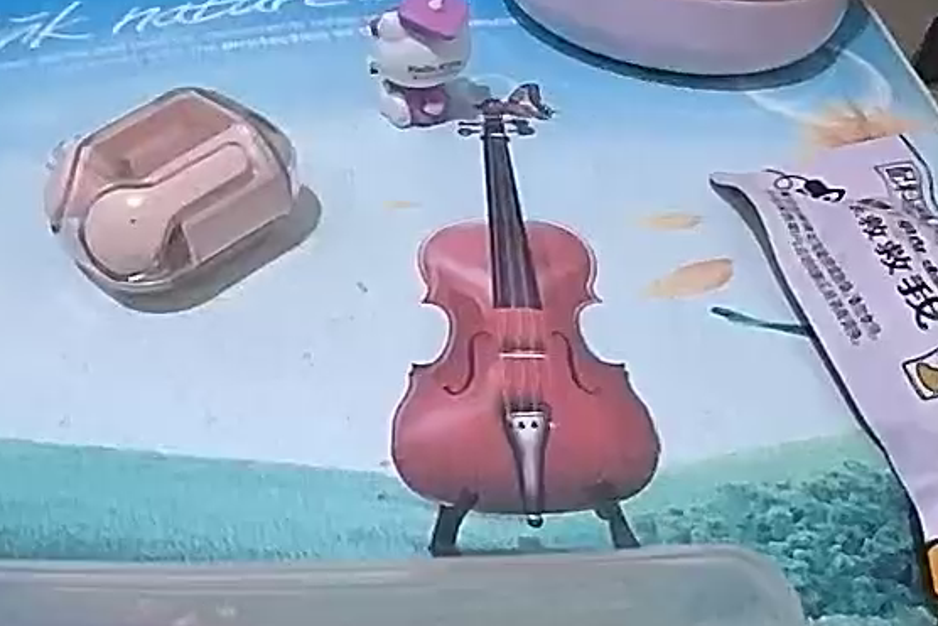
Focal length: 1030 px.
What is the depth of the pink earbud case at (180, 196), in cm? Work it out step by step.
True size ≈ 4.8 cm
Edge pixels: (70, 254), (289, 140)
Size in pixels = √((289 - 70)² + (254 - 140)²) = 247 px
Depth = focal length × true size / size in pixels = 1030 × 4.8 / 247 = 20.0 cm
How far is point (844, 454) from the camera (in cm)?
16.8
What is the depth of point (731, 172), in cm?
22.4
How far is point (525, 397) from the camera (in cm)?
18.1
